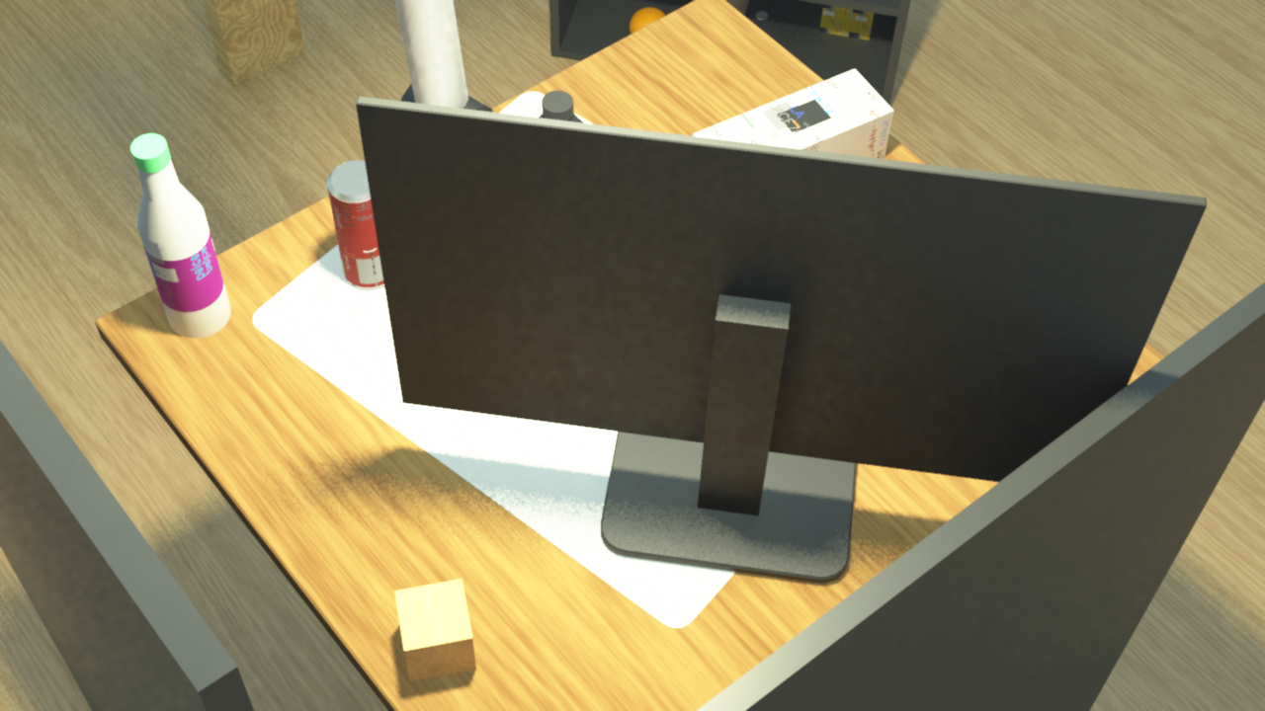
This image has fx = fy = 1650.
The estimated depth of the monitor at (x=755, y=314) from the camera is 1.26 m.
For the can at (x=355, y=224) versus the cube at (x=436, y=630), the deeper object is the can.
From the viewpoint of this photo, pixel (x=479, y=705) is 1.36 m away.
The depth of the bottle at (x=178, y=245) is 1.48 m.
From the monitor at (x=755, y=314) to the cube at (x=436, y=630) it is 0.37 m.
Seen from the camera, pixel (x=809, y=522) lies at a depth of 1.46 m.
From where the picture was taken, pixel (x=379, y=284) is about 1.62 m away.
